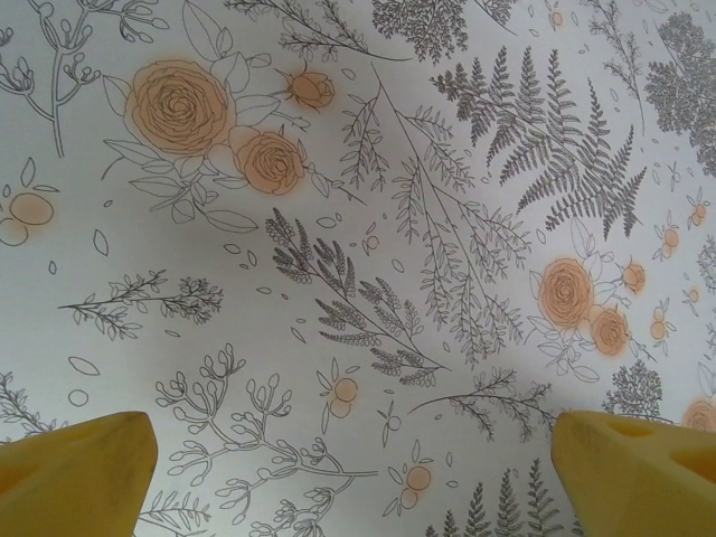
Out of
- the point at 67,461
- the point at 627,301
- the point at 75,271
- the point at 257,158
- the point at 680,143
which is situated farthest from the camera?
the point at 680,143

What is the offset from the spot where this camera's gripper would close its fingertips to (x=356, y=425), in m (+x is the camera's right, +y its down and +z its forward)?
(-0.004, 0.036, 0.102)

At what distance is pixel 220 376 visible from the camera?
0.175 metres

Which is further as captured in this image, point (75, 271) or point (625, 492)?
point (75, 271)

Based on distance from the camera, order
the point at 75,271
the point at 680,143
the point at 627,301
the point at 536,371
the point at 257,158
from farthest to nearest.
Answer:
the point at 680,143
the point at 627,301
the point at 536,371
the point at 257,158
the point at 75,271

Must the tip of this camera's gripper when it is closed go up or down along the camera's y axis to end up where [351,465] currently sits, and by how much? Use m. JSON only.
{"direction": "down", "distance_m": 0.053}

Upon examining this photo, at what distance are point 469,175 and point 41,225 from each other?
18.7cm

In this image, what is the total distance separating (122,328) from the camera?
0.163m

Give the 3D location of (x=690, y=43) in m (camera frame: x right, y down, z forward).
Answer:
(0.227, -0.156, 0.298)

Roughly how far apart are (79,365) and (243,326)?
59 millimetres

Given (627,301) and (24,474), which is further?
(627,301)

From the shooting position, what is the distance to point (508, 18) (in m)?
0.239

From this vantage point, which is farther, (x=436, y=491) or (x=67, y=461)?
(x=436, y=491)

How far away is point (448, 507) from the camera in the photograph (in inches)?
8.31

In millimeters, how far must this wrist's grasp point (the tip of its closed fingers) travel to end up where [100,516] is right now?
51

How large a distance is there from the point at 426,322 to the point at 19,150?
0.581ft

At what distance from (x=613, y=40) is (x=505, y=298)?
183 millimetres

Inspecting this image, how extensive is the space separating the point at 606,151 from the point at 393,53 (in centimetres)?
14.7

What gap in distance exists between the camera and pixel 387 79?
20.9 cm

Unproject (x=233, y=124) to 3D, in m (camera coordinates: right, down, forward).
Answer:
(-0.054, -0.060, 0.181)

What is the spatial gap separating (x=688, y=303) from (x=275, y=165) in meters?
0.280

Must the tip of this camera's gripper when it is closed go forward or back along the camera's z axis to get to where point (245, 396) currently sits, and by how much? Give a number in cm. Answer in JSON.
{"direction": "forward", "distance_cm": 8.4}

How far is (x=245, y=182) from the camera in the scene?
18.2cm

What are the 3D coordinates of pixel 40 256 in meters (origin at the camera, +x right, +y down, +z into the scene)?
(-0.115, -0.004, 0.154)

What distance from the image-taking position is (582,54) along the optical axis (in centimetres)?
25.9

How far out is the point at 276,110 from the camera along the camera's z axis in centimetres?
18.8

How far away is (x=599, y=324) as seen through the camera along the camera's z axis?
0.254m
